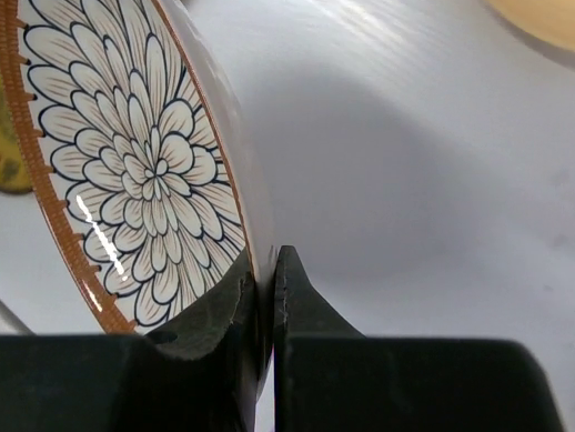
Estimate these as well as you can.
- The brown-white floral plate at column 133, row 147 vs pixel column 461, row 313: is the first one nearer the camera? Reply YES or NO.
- YES
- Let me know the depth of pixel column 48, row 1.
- 0.179 m
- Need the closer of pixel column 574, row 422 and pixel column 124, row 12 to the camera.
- pixel column 124, row 12
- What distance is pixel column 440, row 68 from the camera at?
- 0.250 m
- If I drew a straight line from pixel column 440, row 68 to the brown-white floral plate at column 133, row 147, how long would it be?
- 0.176 m
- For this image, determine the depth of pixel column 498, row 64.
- 0.239 m
